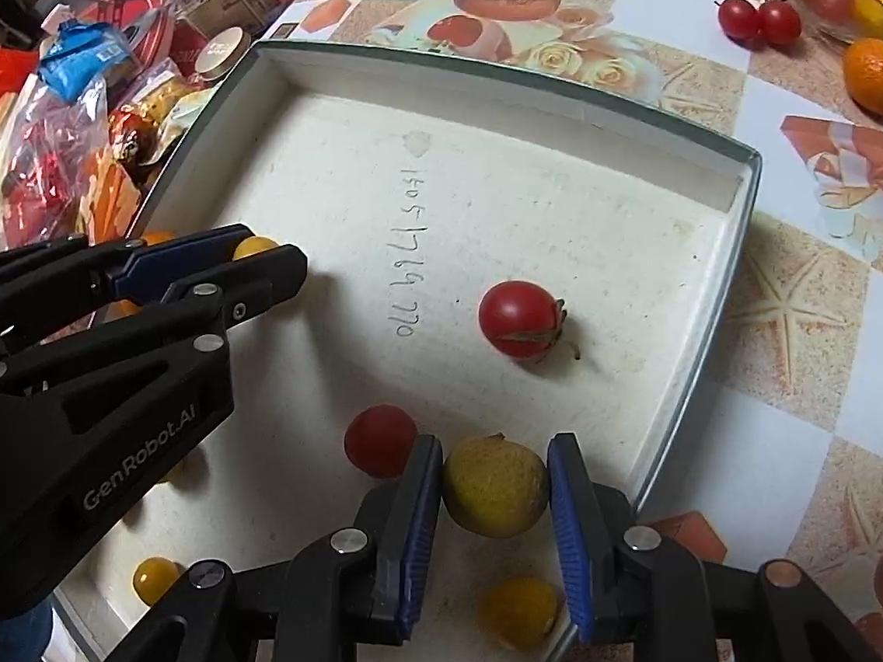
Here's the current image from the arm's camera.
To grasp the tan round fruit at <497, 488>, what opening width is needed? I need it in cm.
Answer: Around 2.7 centimetres, I'd say.
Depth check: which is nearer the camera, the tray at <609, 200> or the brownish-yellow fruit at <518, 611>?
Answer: Closer: the brownish-yellow fruit
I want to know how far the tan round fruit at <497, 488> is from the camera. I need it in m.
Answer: 0.108 metres or so.
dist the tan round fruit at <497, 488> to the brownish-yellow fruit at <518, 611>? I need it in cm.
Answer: Straight line: 4.0 centimetres.
